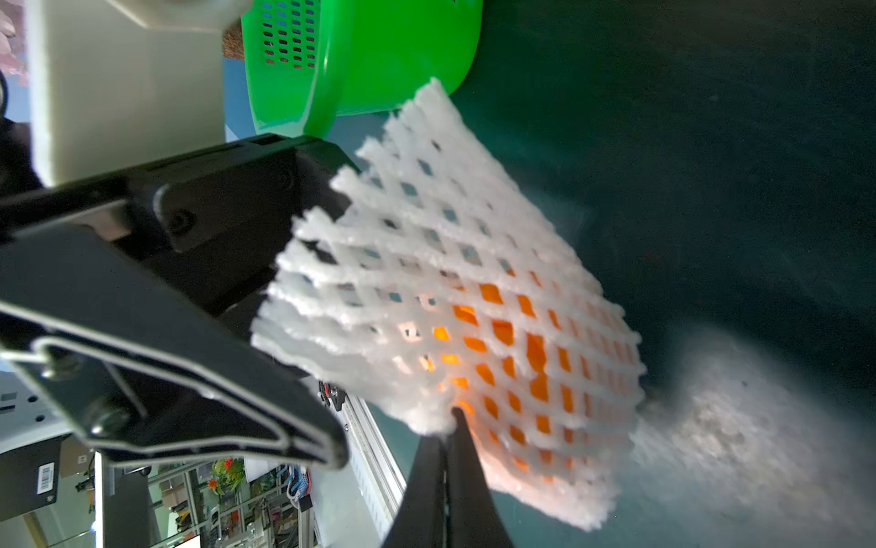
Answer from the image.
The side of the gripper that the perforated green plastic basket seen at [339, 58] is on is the left.
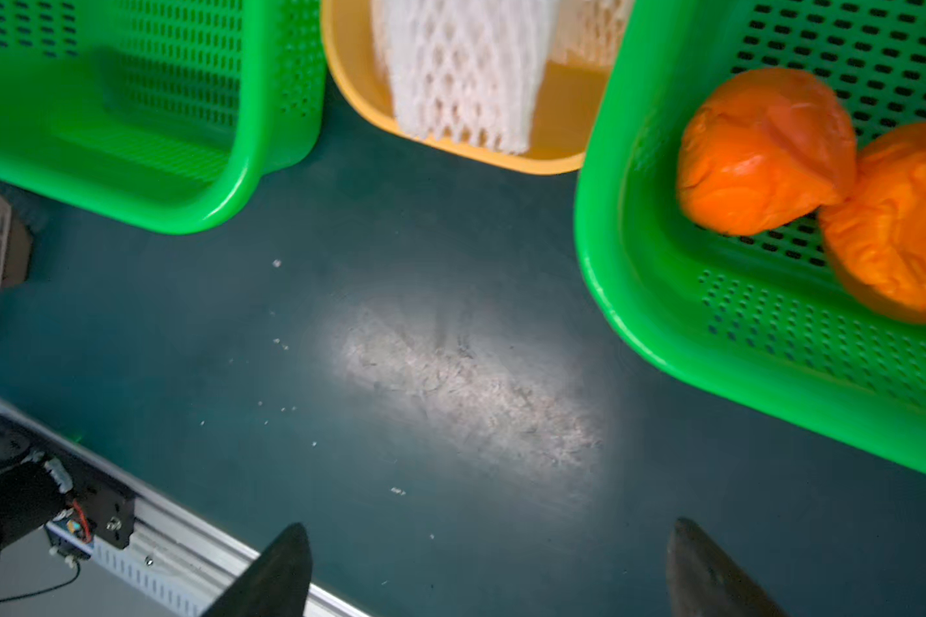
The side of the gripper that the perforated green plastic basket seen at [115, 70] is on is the left.
